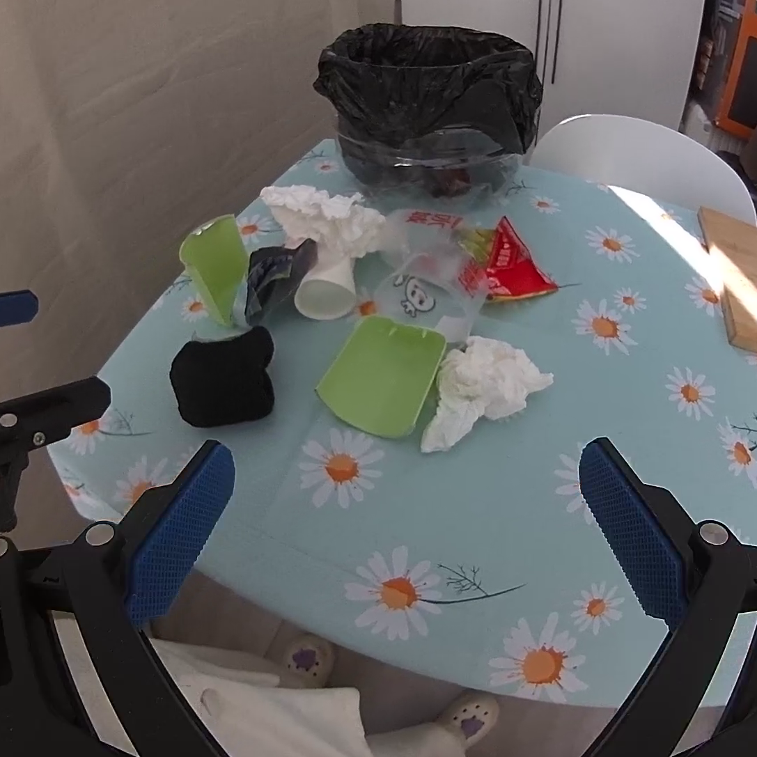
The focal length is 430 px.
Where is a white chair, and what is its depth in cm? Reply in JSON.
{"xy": [633, 152], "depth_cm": 56.9}
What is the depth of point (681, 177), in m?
0.537
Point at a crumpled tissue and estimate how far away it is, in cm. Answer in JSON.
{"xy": [482, 391], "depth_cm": 29.4}
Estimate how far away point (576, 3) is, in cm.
97.4
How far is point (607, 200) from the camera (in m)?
0.513
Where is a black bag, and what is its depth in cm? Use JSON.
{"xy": [430, 97], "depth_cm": 35.8}
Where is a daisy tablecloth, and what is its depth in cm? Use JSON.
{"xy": [472, 523], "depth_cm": 26.0}
